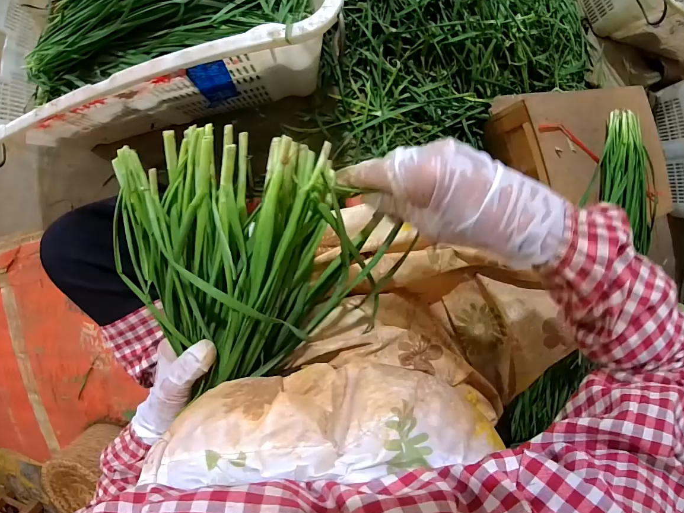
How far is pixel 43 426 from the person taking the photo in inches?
29.89

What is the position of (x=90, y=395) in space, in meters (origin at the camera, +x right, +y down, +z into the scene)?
(-0.672, 0.380, 0.760)

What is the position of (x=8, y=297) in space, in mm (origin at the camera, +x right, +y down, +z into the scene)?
(-982, 115, 732)

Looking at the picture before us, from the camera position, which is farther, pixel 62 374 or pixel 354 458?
pixel 62 374

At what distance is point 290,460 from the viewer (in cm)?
18.4

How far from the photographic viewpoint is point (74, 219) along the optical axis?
1.103 ft

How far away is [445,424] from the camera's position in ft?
0.755

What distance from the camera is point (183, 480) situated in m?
0.177

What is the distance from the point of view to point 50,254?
32.6 centimetres

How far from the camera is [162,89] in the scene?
1.594 ft

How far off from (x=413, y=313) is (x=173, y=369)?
25.5 centimetres

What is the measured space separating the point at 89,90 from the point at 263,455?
500 mm

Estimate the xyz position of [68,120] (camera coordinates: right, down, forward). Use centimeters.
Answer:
(-45.8, -24.2, 46.0)

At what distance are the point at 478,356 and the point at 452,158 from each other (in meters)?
0.287

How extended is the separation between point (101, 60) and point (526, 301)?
0.799 m

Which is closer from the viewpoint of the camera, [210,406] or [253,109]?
[210,406]

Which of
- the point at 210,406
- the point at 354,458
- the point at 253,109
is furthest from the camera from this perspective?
the point at 253,109

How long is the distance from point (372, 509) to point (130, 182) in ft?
0.872

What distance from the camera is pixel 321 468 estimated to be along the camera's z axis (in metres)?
0.179

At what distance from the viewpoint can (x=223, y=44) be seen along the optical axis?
378 millimetres

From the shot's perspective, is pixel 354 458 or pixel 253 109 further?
pixel 253 109

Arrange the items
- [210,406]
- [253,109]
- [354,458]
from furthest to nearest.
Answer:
[253,109]
[210,406]
[354,458]

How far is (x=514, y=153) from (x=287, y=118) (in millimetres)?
467
